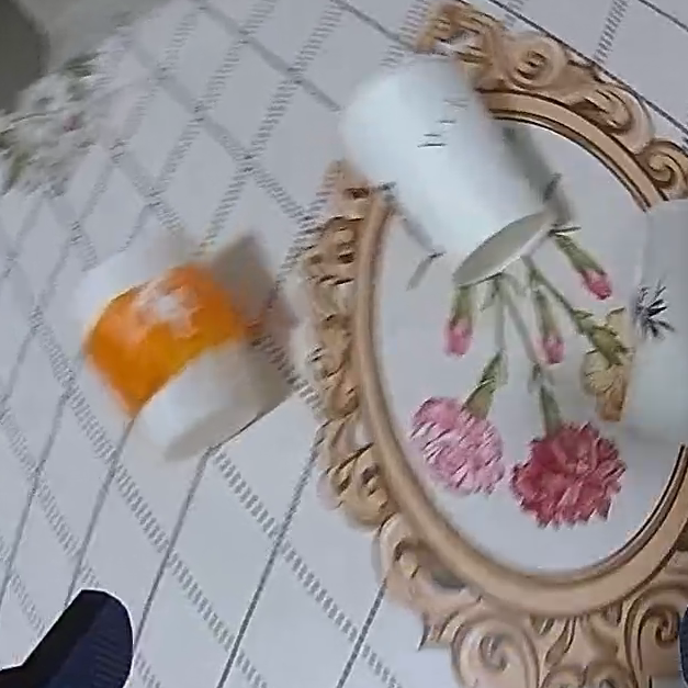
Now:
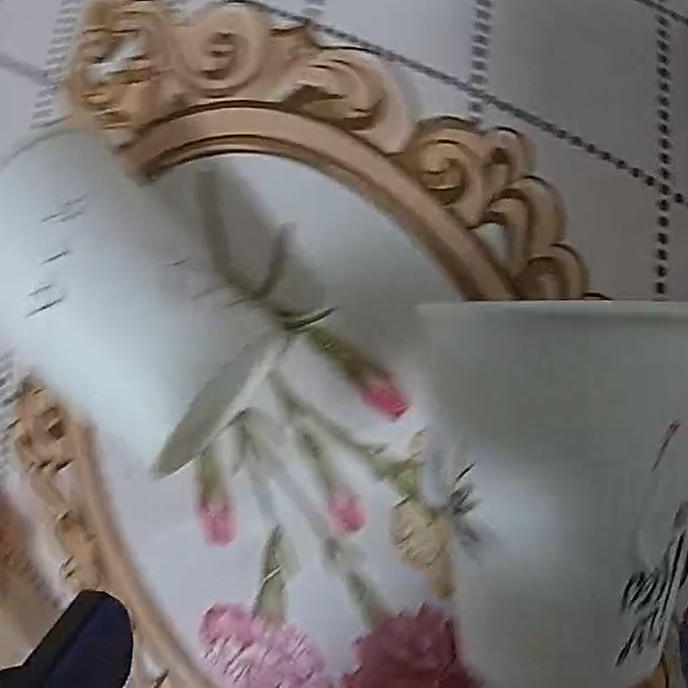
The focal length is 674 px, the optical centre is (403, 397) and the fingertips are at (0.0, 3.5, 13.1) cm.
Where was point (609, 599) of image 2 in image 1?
out of view
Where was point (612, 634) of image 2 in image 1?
out of view
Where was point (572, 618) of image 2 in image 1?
out of view
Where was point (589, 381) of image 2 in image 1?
out of view
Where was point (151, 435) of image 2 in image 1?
[469, 242]
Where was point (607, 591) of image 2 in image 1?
out of view
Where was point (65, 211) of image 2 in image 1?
[454, 100]
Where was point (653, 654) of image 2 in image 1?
out of view
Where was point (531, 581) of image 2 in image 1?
out of view
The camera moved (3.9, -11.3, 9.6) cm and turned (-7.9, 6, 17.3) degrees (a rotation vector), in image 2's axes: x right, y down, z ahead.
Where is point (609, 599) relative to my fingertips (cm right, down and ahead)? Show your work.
Match in image 1: out of view, so can't triangulate
Estimated depth ~ 13.7 cm
Right of the camera ~ 4.5 cm
Down from the camera ~ 4.4 cm
From the fingertips = (right, down, depth) - fingertips = (4.5, 4.4, 13.7) - (0.0, 3.5, 13.1) = (4.5, 0.9, 0.6) cm
Would closing now pinch that exact spot? maybe
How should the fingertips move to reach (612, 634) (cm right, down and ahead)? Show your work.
Match in image 1: out of view, so can't triangulate
Estimated depth ~ 13.9 cm
Right of the camera ~ 4.7 cm
Down from the camera ~ 5.3 cm
From the fingertips = (right, down, depth) - fingertips = (4.7, 5.3, 13.9) - (0.0, 3.5, 13.1) = (4.7, 1.8, 0.8) cm
Would closing now pinch that exact spot? no
